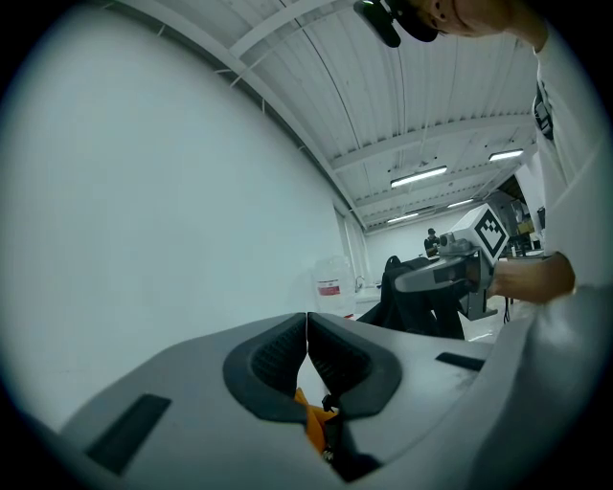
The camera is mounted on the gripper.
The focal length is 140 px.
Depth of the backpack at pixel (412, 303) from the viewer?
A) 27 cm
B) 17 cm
B
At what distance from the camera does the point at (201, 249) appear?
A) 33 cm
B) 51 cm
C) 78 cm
B
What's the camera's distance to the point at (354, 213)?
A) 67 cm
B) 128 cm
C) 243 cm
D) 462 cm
D
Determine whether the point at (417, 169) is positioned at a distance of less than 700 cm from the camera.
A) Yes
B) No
A
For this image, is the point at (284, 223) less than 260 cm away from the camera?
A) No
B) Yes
B
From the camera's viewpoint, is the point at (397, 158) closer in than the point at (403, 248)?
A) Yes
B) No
A
